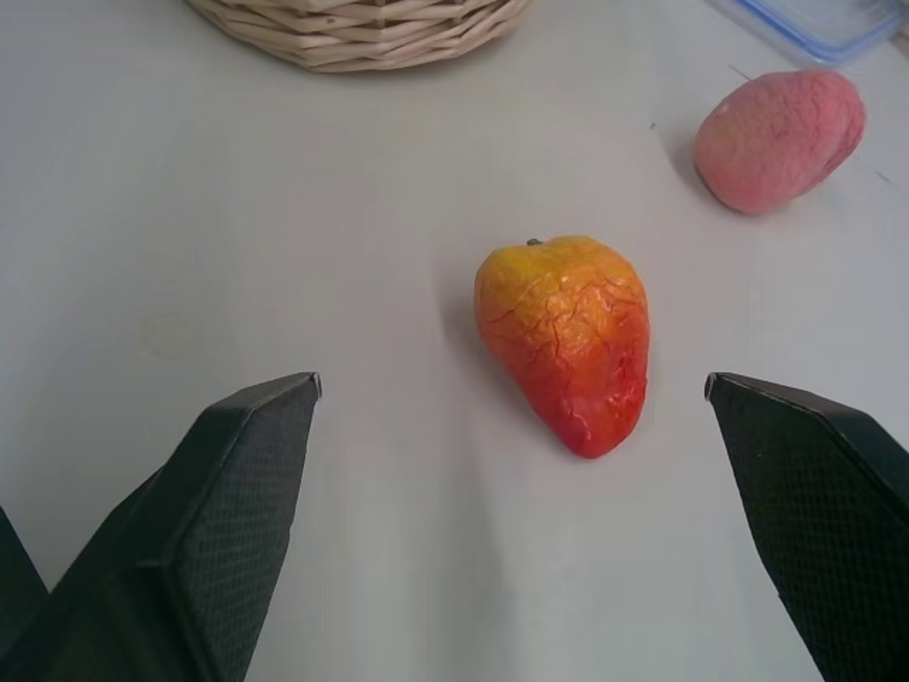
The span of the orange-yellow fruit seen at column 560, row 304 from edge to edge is 5.0cm.
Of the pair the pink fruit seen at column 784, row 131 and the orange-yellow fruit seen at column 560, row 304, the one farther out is the pink fruit.
